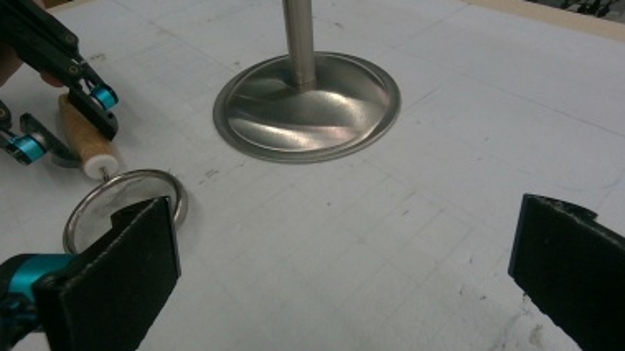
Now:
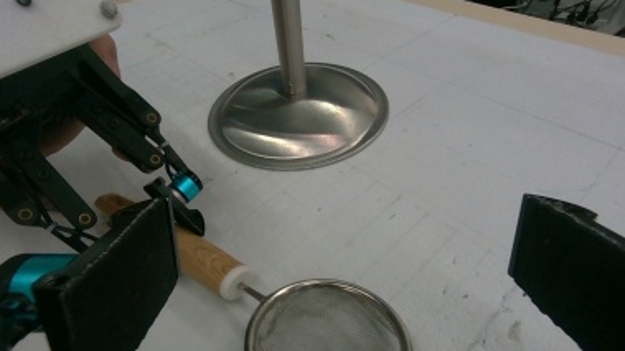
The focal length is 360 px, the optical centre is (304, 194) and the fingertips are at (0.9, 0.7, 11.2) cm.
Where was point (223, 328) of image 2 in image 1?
[228, 328]
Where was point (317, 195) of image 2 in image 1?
[326, 189]
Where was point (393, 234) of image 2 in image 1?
[406, 231]
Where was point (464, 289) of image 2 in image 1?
[482, 289]
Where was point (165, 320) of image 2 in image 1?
[168, 319]
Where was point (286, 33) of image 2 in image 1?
[294, 20]
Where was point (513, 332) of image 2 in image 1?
[535, 336]
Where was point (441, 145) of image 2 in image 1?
[455, 139]
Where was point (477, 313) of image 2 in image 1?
[496, 316]
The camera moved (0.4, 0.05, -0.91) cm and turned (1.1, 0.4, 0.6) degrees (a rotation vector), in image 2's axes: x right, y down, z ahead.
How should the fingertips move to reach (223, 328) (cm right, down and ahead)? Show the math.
Match in image 1: (228, 328)
Lens distortion: small
With the camera's turn undone = (228, 328) rotated by (-1.1, -0.4, -0.6) degrees = (226, 337)
Disparity in y = 337 - 328 = 9 px, too small to triangulate
Depth ≈ 17.6 cm
Right of the camera = (x - centre x) × depth / focal length = (223 - 304) × 17.6 / 360 = -4.0 cm
Down from the camera = (y - centre y) × depth / focal length = (328 - 194) × 17.6 / 360 = 6.6 cm
From the fingertips = (right, down, depth) - fingertips = (-4.0, 6.6, 17.6) - (0.9, 0.7, 11.2) = (-4.9, 5.9, 6.4) cm
Between the fingers? no
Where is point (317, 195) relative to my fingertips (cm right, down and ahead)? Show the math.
Match in image 1: (326, 189)
Lens distortion: small
With the camera's turn undone = (326, 189) rotated by (-1.1, -0.4, -0.6) degrees = (323, 196)
Disparity in x = 323 - 317 = 6 px, too small to triangulate
Depth ≈ 23.1 cm
Right of the camera = (x - centre x) × depth / focal length = (317 - 304) × 23.1 / 360 = 0.8 cm
Down from the camera = (y - centre y) × depth / focal length = (195 - 194) × 23.1 / 360 = 0.1 cm
From the fingertips = (right, down, depth) - fingertips = (0.8, 0.1, 23.1) - (0.9, 0.7, 11.2) = (-0.1, -0.6, 11.9) cm
Between the fingers? no
